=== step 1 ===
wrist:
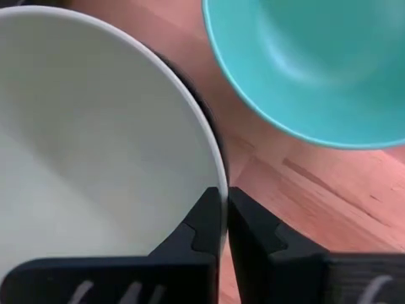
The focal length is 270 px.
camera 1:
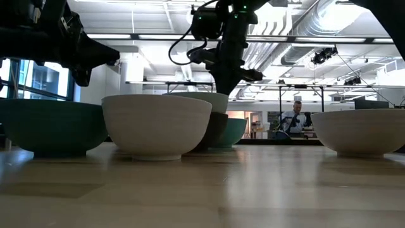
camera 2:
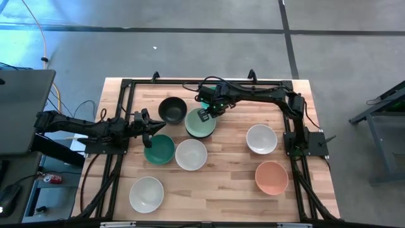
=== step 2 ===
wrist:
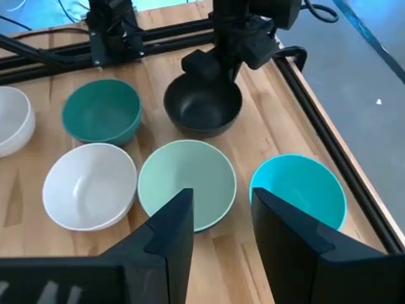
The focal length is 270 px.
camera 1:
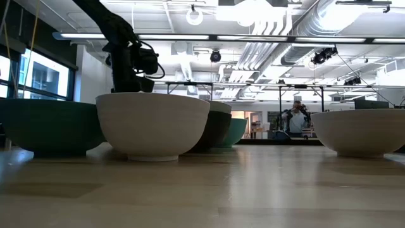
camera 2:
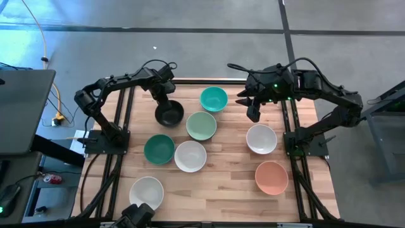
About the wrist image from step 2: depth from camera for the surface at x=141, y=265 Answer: about 4.1 cm
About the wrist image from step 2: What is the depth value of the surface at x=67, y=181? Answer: about 48.3 cm
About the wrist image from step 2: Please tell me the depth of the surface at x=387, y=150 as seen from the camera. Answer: about 157.6 cm
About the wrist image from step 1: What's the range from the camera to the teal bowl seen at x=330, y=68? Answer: about 19.1 cm
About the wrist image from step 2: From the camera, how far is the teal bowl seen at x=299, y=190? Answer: about 49.1 cm
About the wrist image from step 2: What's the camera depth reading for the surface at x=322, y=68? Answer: about 191.4 cm
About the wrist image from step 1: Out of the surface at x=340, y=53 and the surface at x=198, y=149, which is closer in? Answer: the surface at x=198, y=149
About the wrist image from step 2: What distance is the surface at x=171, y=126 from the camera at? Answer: about 59.0 cm
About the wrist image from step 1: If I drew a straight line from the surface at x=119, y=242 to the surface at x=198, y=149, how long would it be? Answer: about 7.3 cm
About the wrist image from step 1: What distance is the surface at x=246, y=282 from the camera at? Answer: about 7.6 cm
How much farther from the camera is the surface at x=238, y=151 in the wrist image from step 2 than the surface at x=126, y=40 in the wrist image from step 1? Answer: 45.8 cm
